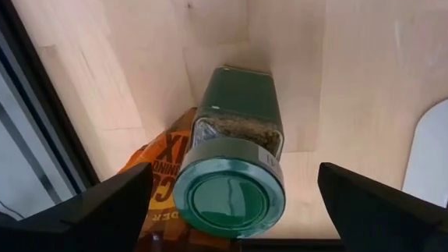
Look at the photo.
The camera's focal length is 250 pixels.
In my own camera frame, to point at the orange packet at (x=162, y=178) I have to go down.
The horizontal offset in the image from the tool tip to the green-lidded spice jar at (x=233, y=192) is 3 mm left.
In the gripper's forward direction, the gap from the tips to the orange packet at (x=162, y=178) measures 29 mm.
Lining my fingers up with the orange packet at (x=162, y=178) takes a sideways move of 40 mm left.
